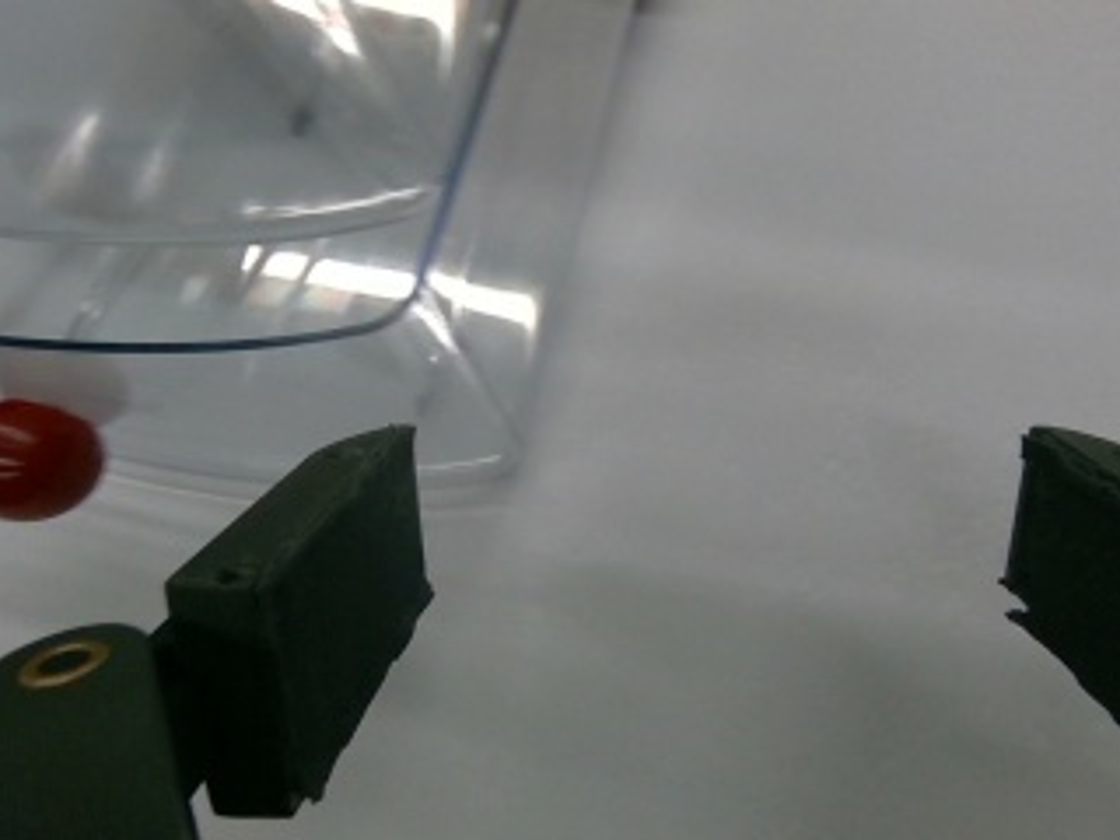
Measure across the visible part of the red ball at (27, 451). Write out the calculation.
Physical size ~ 1.6 cm
Endpoints: (11, 516), (39, 404)
Apparent size = sqrt((39 - 11)**2 + (516 - 404)**2) = 115 px
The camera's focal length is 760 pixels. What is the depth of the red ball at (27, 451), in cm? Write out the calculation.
Distance from the camera = focal length * physical size / apparent size = 760 * 1.6 / 115 = 10.6 cm
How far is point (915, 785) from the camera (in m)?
0.113
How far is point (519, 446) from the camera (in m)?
0.142
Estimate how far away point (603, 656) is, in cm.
12.4
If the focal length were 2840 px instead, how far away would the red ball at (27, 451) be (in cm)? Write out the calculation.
Distance from the camera = focal length * physical size / apparent size = 2840 * 1.6 / 115 = 39.5 cm
